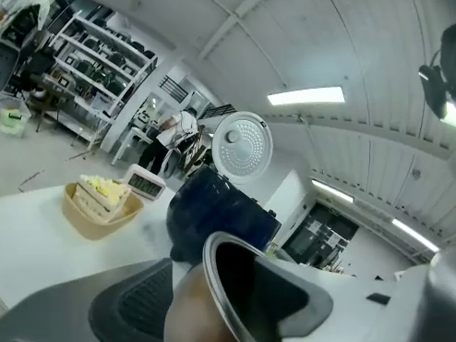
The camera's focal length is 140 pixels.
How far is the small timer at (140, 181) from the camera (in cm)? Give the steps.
Real span ≈ 13.9 cm
Endpoints: (125, 172), (161, 194)
Span in pixels = sqrt((161 - 125)^2 + (194 - 172)^2) = 42 px
Depth = focal length * real span / span in pixels = 140 * 13.9 / 42 = 46.3 cm
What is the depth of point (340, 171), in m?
2.639
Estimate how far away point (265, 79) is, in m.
2.004
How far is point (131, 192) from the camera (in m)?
0.326
